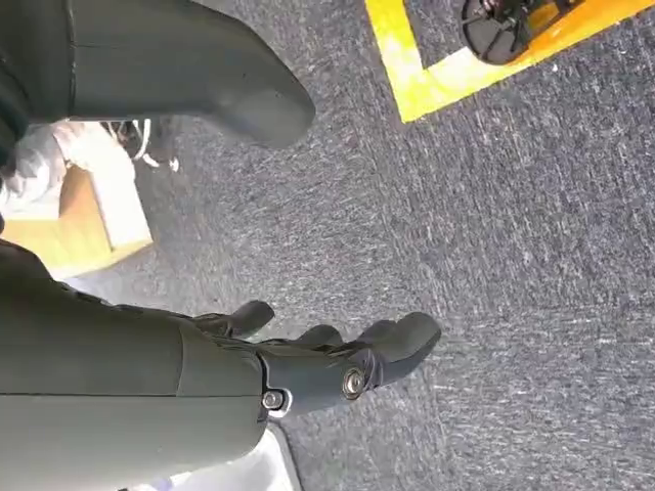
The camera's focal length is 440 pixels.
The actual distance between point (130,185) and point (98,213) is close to 144 millimetres.
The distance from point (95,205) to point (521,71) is 1358 millimetres.
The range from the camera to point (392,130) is 716 millimetres.
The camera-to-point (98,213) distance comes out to 1461 millimetres.
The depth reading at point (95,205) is 1454 millimetres.
